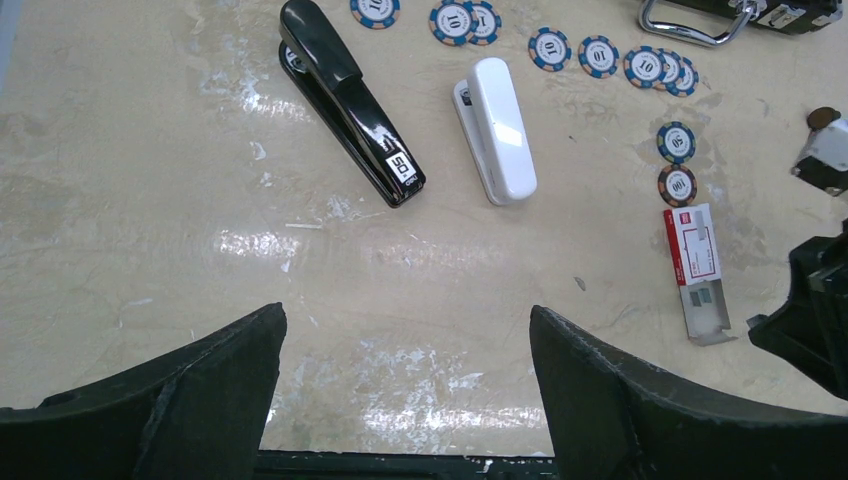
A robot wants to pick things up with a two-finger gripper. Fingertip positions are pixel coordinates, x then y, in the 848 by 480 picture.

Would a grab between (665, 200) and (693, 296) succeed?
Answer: Yes

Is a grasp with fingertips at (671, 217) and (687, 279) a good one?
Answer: No

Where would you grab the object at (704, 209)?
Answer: [[689, 196], [691, 294]]

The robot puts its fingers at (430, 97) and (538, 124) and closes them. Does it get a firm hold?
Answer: Yes

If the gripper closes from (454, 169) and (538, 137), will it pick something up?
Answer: Yes

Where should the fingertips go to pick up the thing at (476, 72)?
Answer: [[442, 113], [542, 158]]

